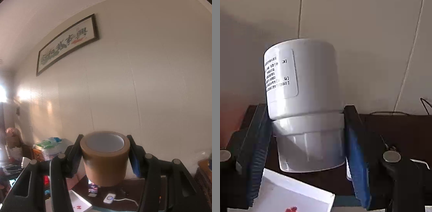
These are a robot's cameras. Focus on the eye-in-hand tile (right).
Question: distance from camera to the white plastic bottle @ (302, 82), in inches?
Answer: About 3.9 in from the camera.

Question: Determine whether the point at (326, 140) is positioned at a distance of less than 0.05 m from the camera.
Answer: No.

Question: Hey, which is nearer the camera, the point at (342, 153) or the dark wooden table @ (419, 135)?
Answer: The point at (342, 153), it seems.

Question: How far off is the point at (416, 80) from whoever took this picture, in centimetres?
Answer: About 85.2 cm.

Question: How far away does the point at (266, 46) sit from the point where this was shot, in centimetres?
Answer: It's about 76.3 cm away.

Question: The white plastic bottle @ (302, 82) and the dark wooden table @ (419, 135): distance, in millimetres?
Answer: Close to 801 mm.

